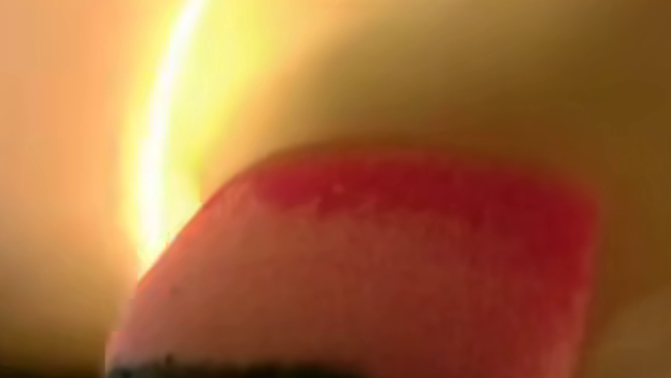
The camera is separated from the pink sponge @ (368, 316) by 76 mm.
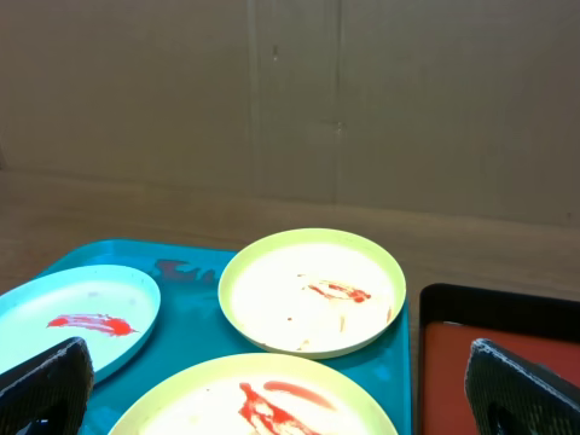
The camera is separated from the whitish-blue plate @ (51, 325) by 384 mm.
